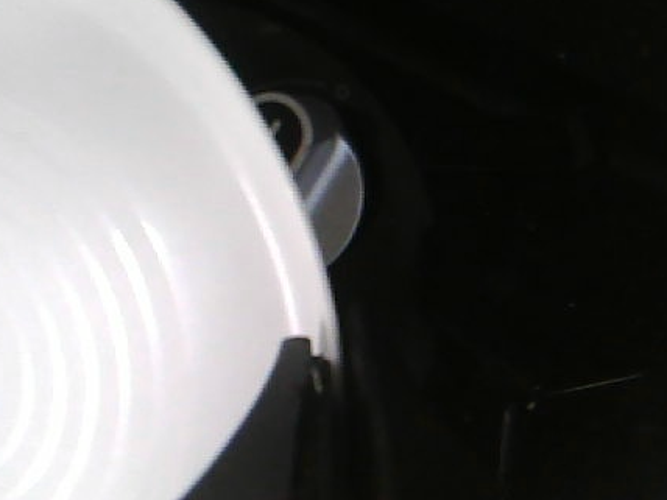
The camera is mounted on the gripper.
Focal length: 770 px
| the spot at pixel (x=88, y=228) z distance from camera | 0.145 metres |
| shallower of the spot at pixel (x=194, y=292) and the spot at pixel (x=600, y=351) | The spot at pixel (x=194, y=292) |
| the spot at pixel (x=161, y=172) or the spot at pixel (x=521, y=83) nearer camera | The spot at pixel (x=161, y=172) |
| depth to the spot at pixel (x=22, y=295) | 0.148 metres |
